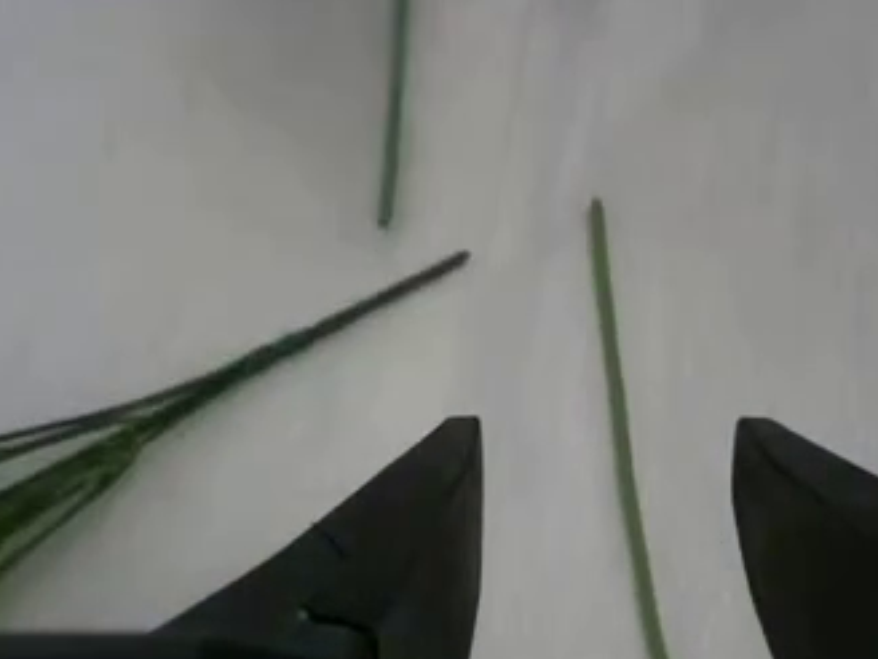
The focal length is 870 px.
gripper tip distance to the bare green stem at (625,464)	19.1 cm.
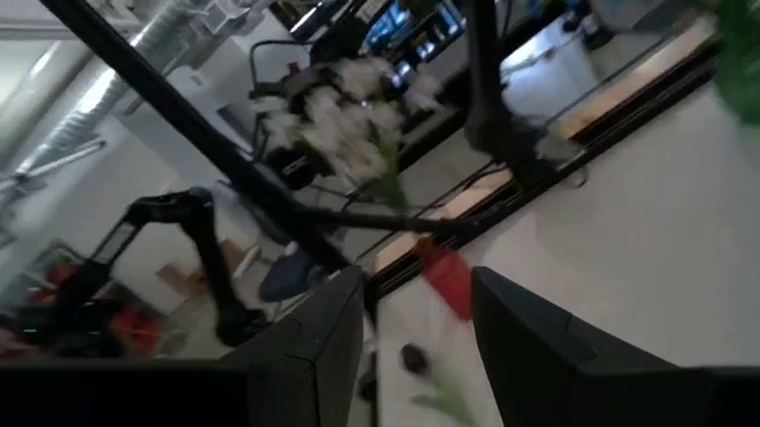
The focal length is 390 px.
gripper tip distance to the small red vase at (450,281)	41.1 cm.
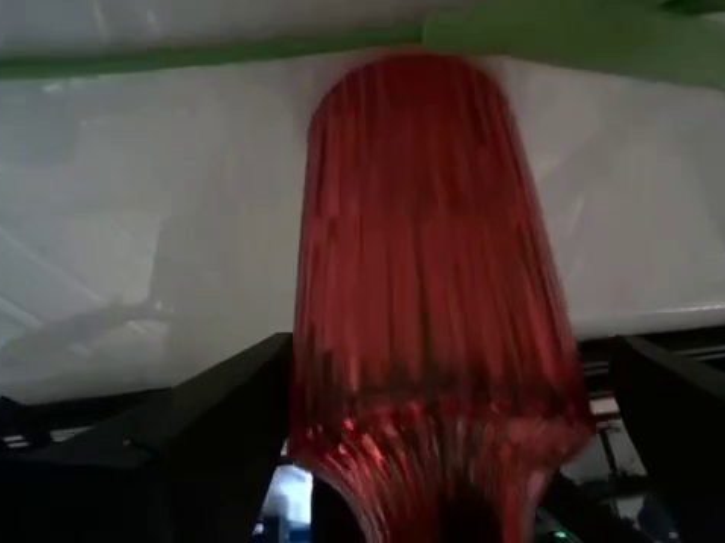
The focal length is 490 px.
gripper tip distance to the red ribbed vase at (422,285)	3.0 cm.
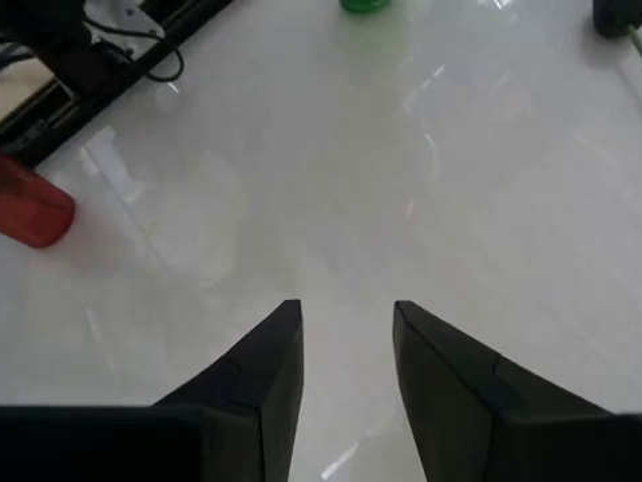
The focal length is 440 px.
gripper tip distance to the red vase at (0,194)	35.0 cm.
